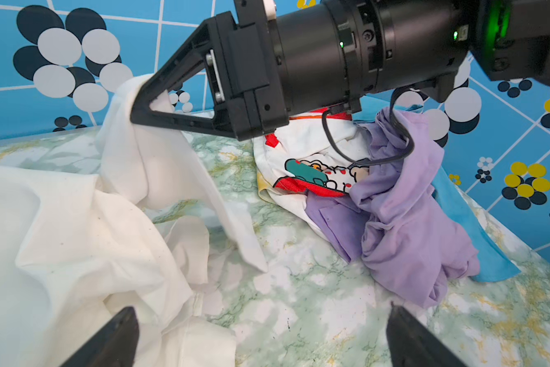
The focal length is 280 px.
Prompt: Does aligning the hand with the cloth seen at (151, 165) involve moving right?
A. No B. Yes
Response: A. No

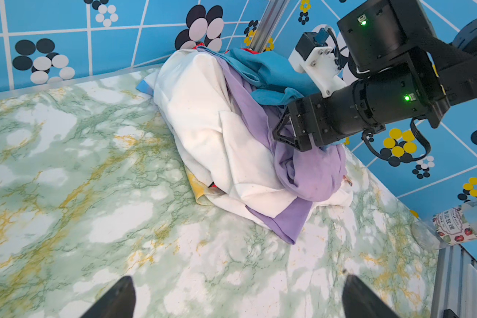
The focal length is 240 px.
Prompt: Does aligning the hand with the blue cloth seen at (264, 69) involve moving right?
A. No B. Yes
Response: B. Yes

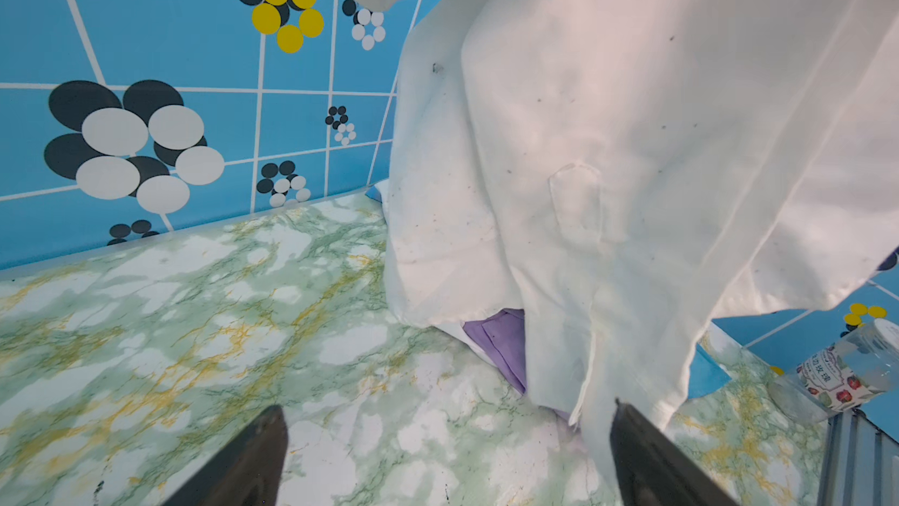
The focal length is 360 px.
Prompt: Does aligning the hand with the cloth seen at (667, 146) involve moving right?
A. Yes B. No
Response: A. Yes

